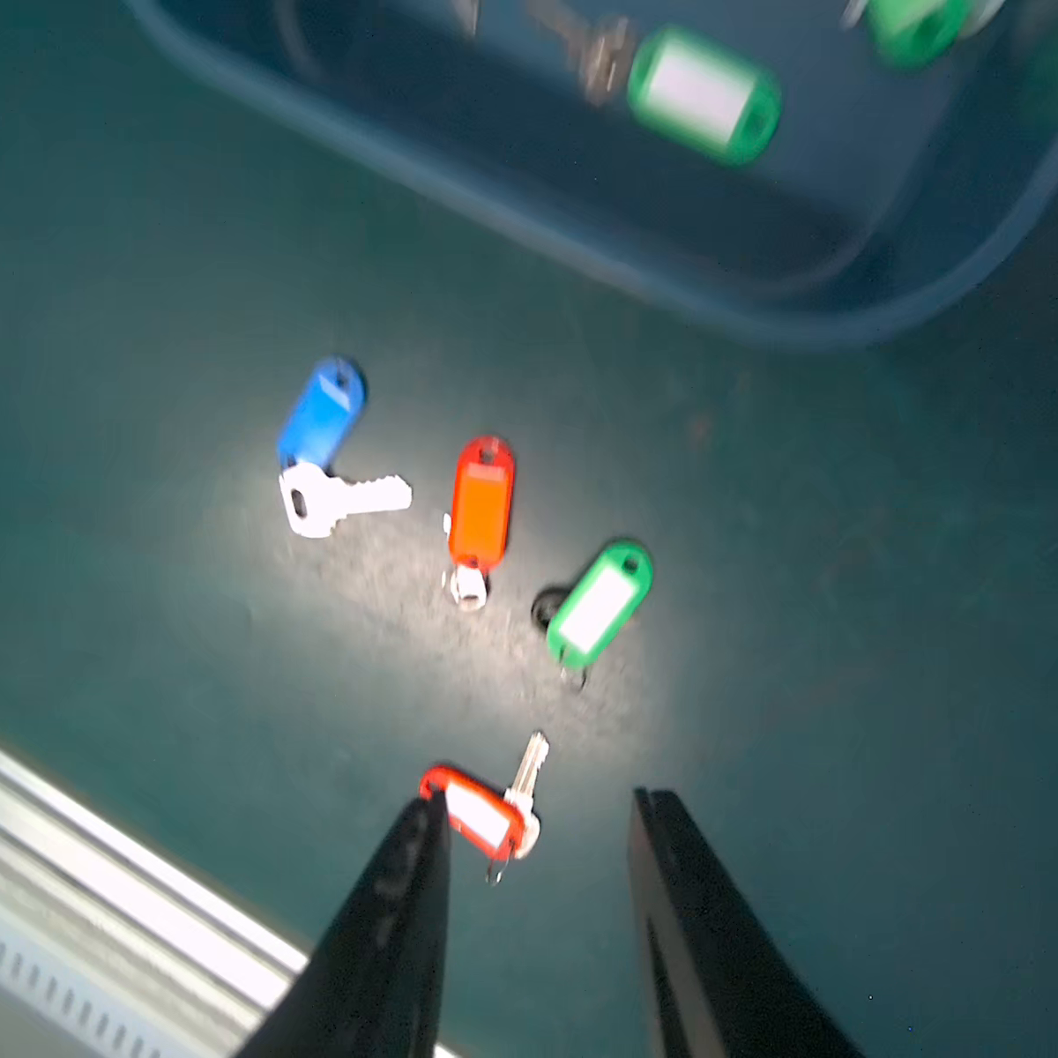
Horizontally in the photo, is the path from the blue-tagged key @ (330,406) to the green tag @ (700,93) to the right or to the left?
A. left B. right
B
Given that the green-tagged key @ (607,597) won't move, must the blue-tagged key @ (330,406) go left or right to reach it?
A. right B. left
A
in the photo, does the green tag have to go down or up to get to the blue-tagged key @ (330,406)?
A. down B. up
A
